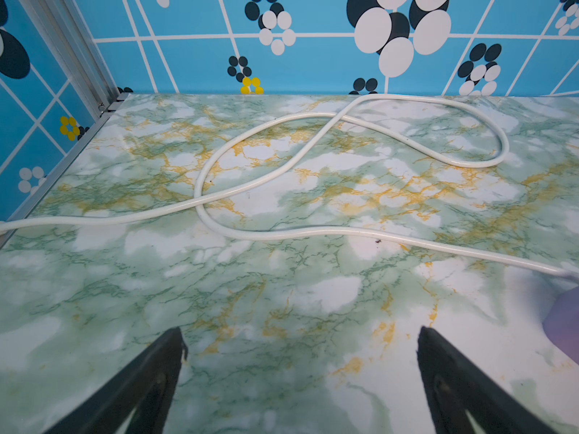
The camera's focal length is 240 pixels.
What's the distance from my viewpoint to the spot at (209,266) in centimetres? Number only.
20.4
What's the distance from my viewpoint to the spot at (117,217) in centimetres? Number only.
22.9
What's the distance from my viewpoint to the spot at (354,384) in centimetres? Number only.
15.6
